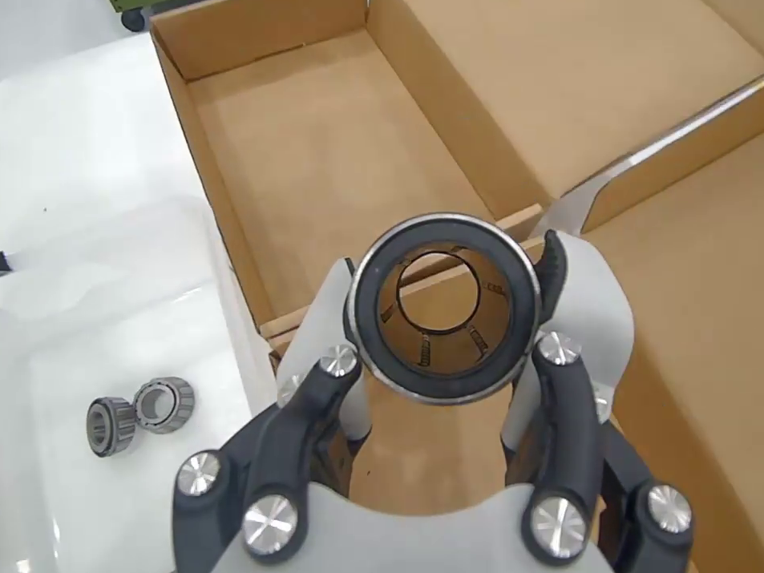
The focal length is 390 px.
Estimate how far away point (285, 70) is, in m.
0.386
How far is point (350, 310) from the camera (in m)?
0.100
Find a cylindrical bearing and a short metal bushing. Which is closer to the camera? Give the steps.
Cylindrical bearing: pixel (460, 361), depth: about 10.6 cm
Short metal bushing: pixel (111, 417), depth: about 23.3 cm
Compare the depths: 10.6 < 23.3
Closer: cylindrical bearing
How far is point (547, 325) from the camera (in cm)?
9.3
